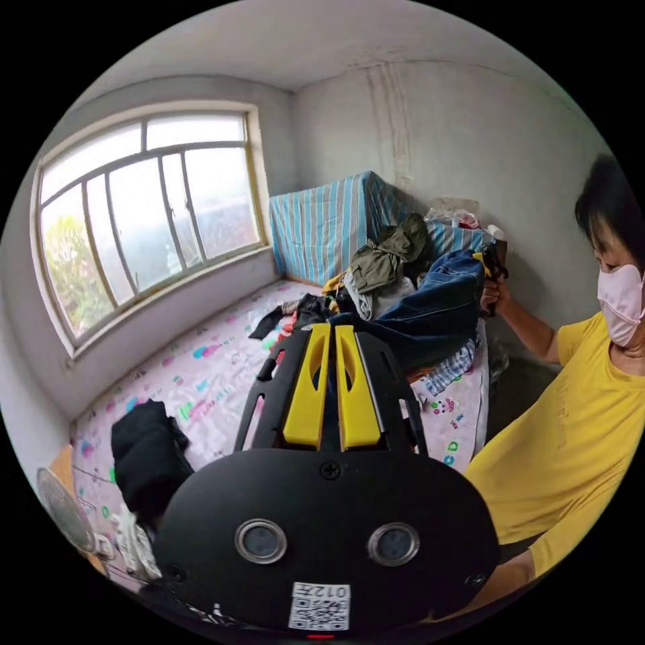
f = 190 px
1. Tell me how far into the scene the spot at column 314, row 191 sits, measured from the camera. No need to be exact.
~145 centimetres
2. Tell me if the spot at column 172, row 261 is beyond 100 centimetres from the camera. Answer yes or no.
yes
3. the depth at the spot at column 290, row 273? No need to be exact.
~224 centimetres
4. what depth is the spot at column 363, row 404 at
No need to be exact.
~7 centimetres
